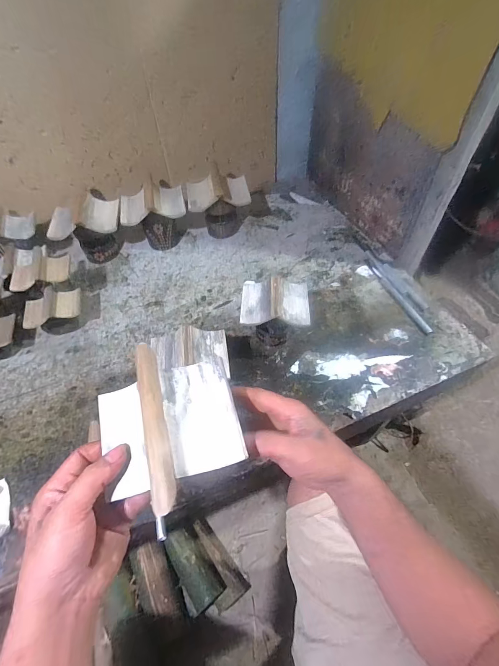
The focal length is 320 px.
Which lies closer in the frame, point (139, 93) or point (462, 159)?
point (462, 159)

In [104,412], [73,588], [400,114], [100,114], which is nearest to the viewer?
[73,588]

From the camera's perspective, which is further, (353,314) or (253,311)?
(353,314)

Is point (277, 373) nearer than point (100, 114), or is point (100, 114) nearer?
point (277, 373)

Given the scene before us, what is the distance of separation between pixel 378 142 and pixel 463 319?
0.535 metres

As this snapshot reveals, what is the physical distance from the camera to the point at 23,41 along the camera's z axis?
0.591 meters

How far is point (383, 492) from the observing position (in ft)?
1.058

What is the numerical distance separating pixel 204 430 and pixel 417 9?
0.741 m

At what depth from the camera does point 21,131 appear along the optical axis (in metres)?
0.688

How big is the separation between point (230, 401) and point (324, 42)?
0.861 m

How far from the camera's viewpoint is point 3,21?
56.5cm

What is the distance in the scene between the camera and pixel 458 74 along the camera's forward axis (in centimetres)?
50.5

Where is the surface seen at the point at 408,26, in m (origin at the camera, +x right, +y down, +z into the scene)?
(0.275, -0.530, 0.553)

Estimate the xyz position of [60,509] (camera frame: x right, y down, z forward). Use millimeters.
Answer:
(-145, 136, 249)

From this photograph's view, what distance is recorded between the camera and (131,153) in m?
0.786

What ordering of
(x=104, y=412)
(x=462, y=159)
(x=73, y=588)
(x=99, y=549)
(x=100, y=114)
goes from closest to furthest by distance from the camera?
(x=73, y=588)
(x=99, y=549)
(x=104, y=412)
(x=462, y=159)
(x=100, y=114)

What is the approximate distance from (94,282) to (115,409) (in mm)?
538

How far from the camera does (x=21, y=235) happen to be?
27.83 inches

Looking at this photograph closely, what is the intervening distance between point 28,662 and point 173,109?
3.033 feet

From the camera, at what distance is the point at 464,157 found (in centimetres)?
55.6

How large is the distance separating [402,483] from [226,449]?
91.0 centimetres

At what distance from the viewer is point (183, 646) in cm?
74.3

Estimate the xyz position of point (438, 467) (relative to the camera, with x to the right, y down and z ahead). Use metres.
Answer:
(0.552, 0.393, 0.945)
